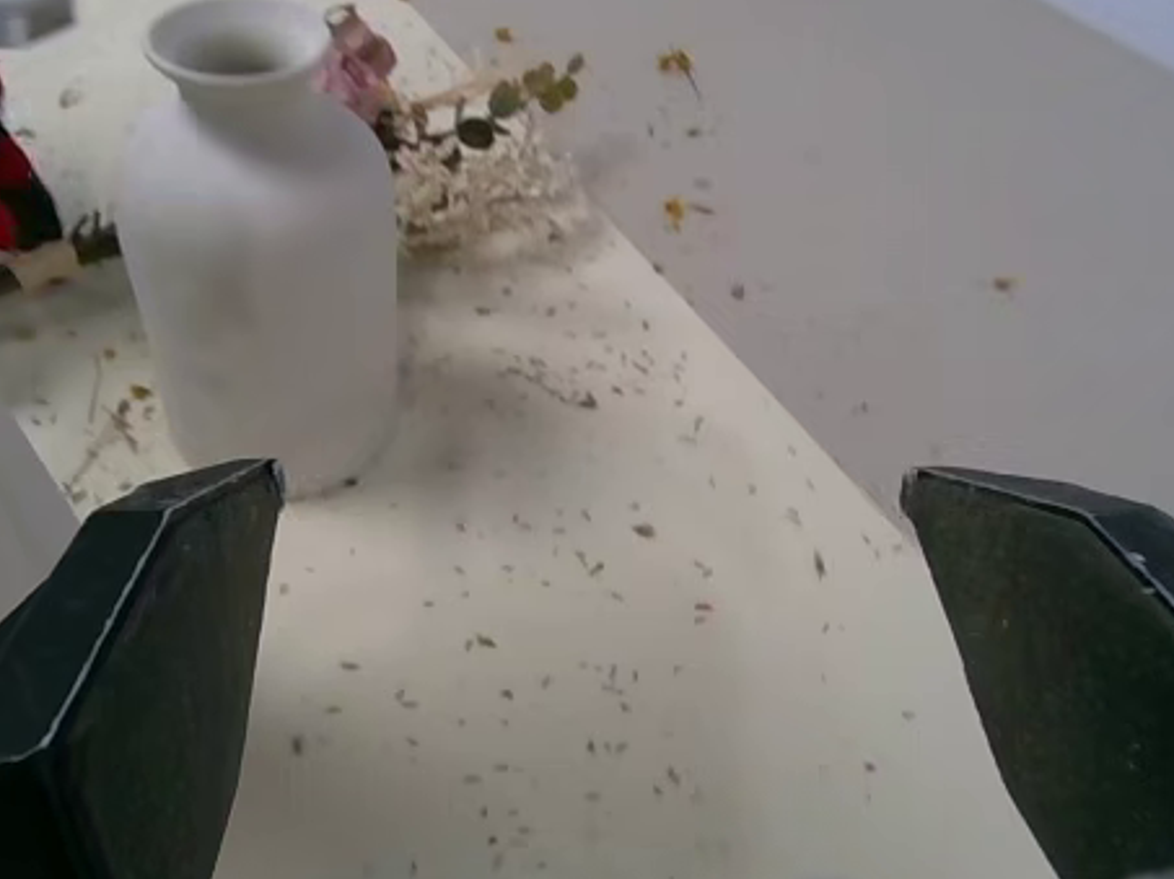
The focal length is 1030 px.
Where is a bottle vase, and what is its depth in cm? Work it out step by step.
Location: (260, 265)
Edge pixels: (123, 250), (398, 242)
Apparent size = √((398 − 123)² + (250 − 242)²) = 275 px
True size ≈ 7.3 cm
Distance = focal length × true size ÷ apparent size = 1030 × 7.3 ÷ 275 = 27.3 cm
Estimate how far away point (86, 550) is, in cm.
7.1
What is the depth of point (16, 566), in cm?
19.5
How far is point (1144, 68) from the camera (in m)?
0.601
